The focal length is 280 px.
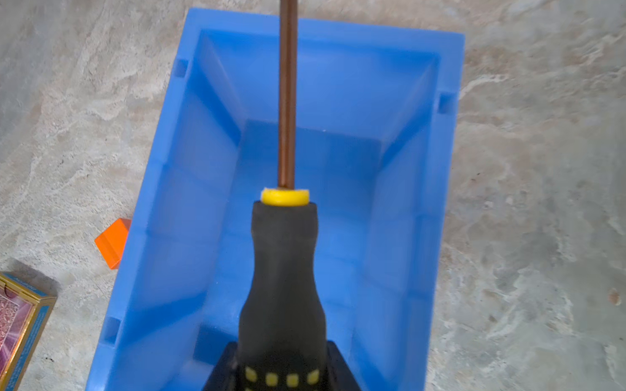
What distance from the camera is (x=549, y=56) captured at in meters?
0.269

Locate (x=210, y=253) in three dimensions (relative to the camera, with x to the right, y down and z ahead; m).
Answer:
(-0.089, 0.046, 0.237)

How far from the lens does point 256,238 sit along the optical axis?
7.9cm

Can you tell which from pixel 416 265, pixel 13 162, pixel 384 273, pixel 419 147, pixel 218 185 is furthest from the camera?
pixel 13 162

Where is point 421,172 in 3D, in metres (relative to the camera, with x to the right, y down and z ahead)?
(0.054, -0.011, 0.151)

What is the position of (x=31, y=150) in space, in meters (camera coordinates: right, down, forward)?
(-0.304, -0.045, 0.272)

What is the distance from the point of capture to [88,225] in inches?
10.15

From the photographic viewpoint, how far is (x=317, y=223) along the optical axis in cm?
8.2

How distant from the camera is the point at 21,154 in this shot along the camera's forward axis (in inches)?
10.68

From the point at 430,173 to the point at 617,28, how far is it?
0.269 meters

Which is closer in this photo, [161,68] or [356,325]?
[356,325]

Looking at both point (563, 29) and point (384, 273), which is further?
point (563, 29)

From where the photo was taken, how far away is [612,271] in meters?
0.242

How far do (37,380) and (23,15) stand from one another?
380 millimetres

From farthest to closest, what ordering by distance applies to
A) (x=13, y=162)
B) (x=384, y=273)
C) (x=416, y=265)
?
(x=13, y=162), (x=384, y=273), (x=416, y=265)

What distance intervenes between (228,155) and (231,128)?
2.1cm

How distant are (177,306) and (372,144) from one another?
0.198 metres

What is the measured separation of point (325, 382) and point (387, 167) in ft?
0.563

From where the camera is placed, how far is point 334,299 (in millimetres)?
241

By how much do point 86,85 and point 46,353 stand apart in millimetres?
253

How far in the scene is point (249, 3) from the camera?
0.288 m

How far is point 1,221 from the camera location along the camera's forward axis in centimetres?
26.1

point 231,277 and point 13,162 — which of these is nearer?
point 231,277
